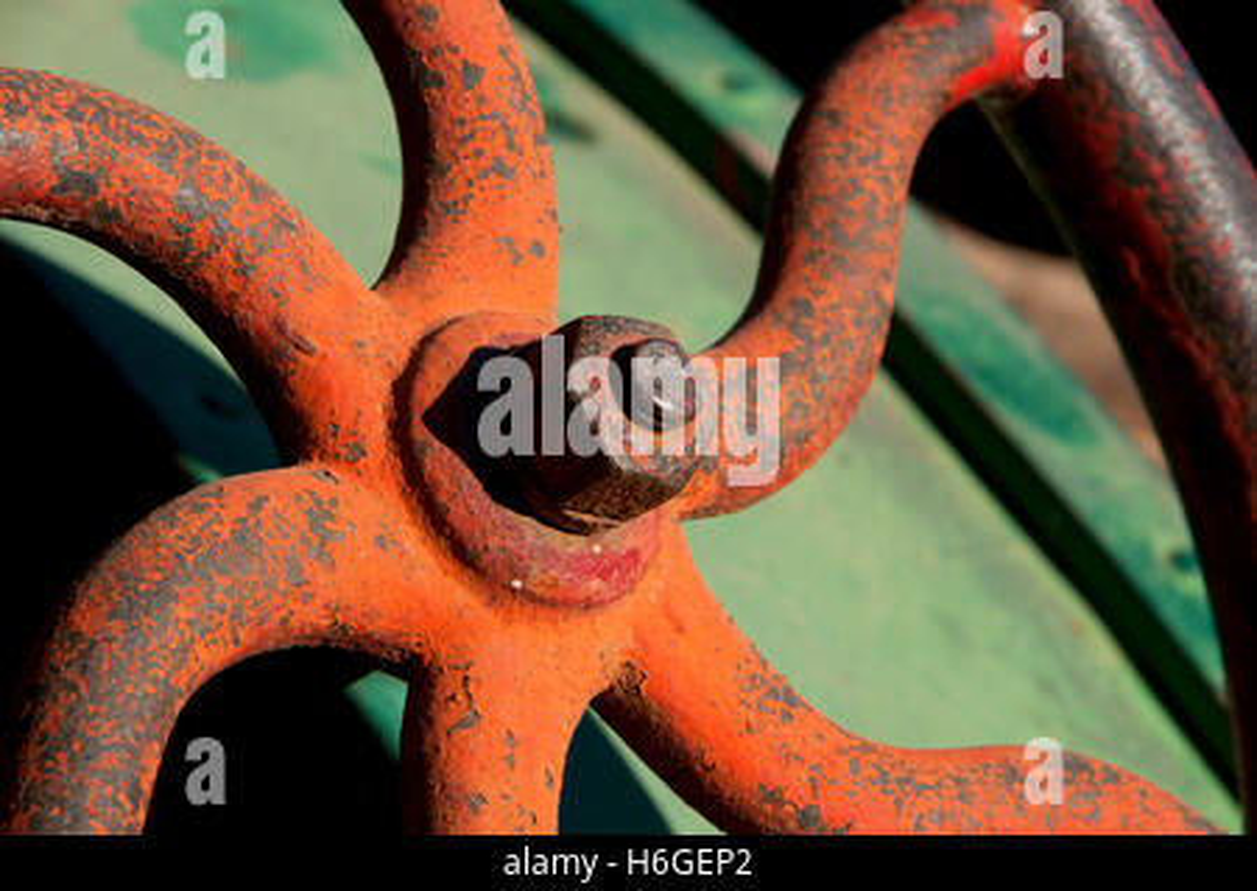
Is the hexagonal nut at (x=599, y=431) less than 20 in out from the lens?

Yes.

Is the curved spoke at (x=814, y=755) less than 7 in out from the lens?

No.

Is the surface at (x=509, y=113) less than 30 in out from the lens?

Yes.

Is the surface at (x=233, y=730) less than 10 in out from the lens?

No.

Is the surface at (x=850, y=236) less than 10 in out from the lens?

No.

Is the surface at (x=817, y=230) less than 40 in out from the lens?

Yes.

